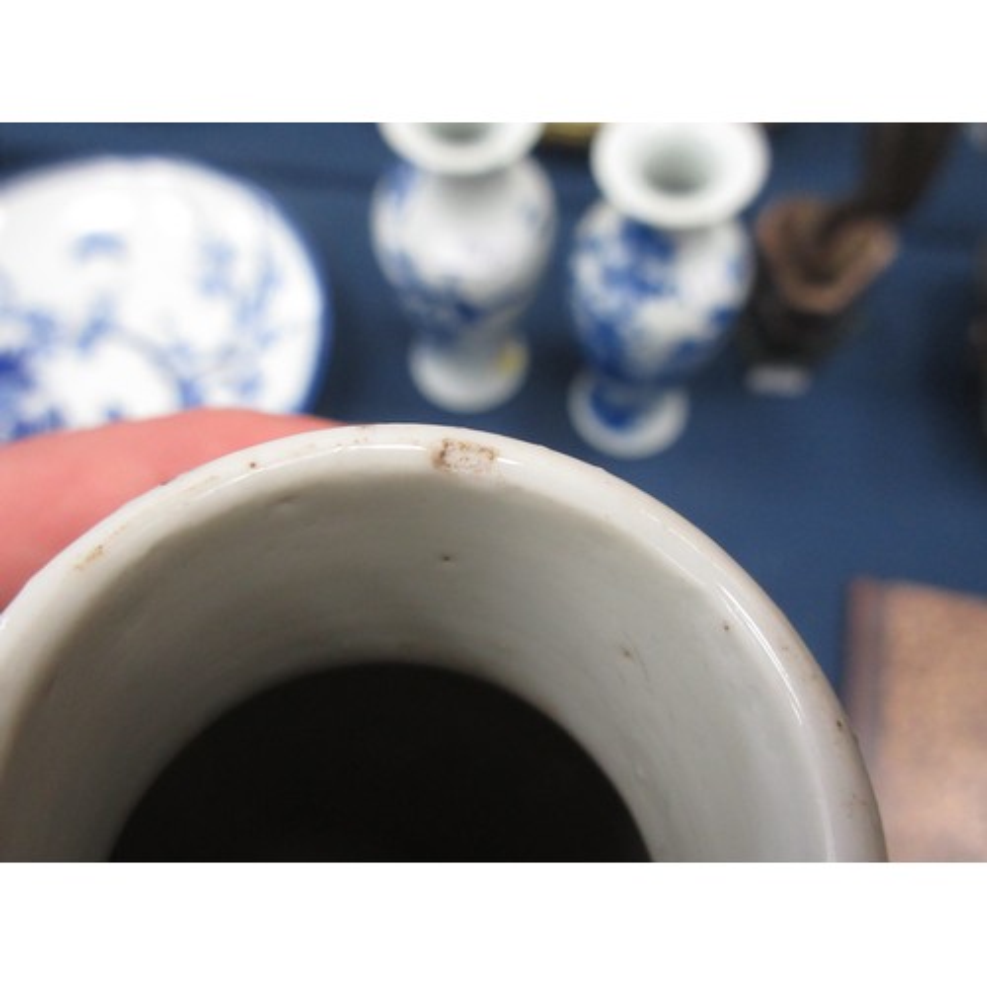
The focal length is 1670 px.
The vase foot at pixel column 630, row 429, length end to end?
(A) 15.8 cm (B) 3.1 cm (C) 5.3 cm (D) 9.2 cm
C

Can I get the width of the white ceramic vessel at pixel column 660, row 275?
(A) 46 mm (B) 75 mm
B

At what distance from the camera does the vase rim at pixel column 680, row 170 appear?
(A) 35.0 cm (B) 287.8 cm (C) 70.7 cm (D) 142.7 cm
C

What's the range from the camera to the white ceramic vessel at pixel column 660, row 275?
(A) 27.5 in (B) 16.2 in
A

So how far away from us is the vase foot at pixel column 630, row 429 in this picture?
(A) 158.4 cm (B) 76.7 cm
B

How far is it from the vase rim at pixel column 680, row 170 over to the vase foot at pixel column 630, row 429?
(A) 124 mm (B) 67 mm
A

